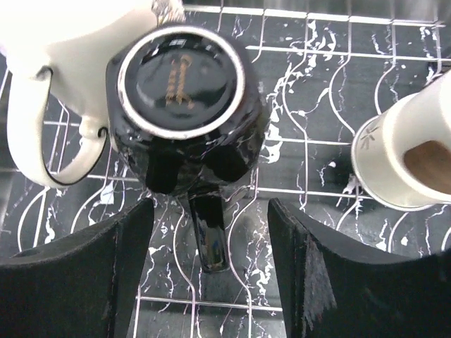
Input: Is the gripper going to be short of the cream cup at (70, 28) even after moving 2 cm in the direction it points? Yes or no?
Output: Yes
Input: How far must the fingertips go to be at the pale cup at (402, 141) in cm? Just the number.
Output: 12
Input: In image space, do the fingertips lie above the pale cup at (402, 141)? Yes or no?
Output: No
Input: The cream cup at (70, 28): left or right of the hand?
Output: left
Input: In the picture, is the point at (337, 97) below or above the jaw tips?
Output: Above
